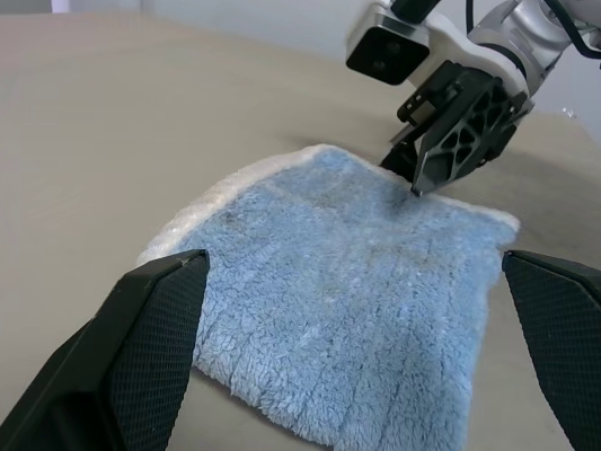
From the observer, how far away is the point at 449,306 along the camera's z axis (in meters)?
0.173

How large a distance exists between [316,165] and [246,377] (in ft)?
0.535

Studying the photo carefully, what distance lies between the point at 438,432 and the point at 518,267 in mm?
62

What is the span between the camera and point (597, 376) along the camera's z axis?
0.069 m

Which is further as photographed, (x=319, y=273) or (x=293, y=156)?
(x=293, y=156)

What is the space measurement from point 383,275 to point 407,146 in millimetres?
130

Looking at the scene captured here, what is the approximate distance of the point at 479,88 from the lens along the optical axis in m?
0.232

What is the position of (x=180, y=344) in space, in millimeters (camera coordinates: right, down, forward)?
(-23, 23, 86)

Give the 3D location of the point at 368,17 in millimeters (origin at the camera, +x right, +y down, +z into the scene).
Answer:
(37, -114, 243)

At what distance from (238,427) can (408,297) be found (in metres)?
0.081

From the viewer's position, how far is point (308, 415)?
0.426 ft

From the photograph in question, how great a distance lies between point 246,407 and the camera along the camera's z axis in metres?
0.135

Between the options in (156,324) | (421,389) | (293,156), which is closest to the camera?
(156,324)

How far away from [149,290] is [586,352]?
0.073m

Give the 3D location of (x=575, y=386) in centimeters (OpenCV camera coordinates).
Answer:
(4.7, 2.8, 7.4)

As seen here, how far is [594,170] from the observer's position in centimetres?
42.2

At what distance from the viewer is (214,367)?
13.7 cm

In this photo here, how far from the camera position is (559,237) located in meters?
0.285

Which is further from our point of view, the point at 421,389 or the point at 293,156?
the point at 293,156

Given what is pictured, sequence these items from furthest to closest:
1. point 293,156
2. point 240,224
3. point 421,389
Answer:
1. point 293,156
2. point 240,224
3. point 421,389

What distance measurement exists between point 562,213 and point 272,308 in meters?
0.261

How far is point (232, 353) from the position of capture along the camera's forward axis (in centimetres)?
14.0
